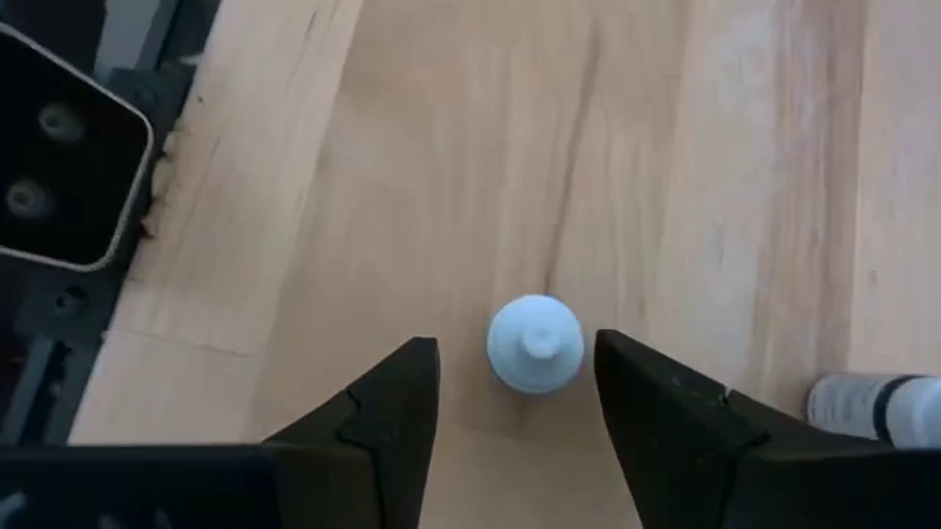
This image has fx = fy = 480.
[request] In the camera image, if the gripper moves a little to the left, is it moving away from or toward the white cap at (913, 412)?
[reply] away from
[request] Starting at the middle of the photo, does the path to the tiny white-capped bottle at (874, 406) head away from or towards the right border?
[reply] towards
